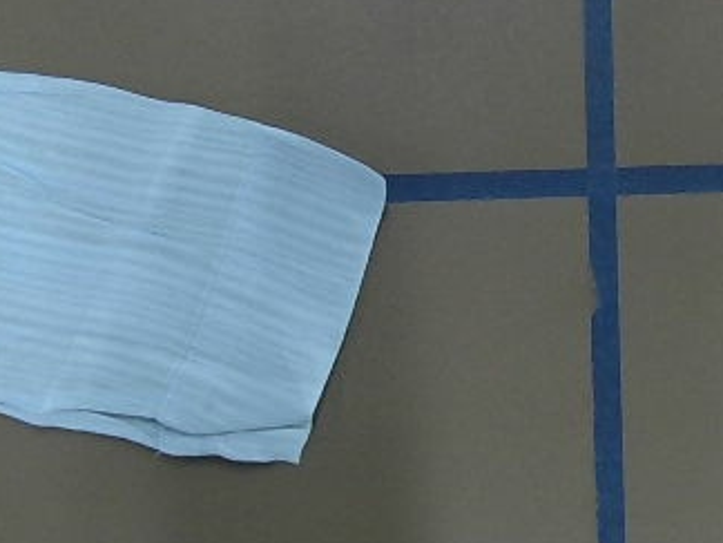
How far does the camera sit from the cuffs seen at (271,291) (centimeters)?
36.6 cm
Distance of point (340,452) from the lens (centimeters)?
36.3 cm
How far is point (438,112) from me, looking through this camera (centimeters)?
36.4 cm
